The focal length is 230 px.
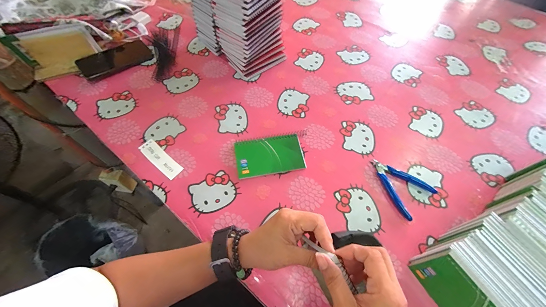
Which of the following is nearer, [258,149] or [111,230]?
[258,149]

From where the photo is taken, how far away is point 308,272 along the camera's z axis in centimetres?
36.3

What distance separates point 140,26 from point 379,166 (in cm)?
70.1

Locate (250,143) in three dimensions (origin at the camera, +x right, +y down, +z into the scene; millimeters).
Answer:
(-46, -21, 469)

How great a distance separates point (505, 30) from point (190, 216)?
1.042m

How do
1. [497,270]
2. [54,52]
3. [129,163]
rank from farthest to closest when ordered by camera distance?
[54,52]
[129,163]
[497,270]

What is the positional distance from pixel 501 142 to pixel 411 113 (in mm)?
185

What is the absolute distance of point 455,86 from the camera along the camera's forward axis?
57.1cm

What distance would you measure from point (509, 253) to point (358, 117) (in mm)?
326

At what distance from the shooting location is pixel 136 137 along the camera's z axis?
1.574 ft

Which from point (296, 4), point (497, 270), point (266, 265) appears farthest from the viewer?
point (296, 4)

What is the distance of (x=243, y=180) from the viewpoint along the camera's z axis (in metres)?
0.436

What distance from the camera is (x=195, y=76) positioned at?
573 mm

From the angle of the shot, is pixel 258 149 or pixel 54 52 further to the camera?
pixel 54 52

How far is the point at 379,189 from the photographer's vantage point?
0.431 m

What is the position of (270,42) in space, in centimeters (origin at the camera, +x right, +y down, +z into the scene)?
(-0.7, -27.3, 56.3)

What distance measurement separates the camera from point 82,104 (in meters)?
0.521

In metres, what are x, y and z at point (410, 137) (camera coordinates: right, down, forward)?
(0.295, -0.035, 0.492)

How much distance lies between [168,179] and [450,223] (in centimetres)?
51.7

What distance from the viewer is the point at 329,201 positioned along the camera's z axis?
0.420m

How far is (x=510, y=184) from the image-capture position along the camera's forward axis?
416 millimetres

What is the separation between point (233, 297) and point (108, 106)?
1.633 ft

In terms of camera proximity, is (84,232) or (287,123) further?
(84,232)
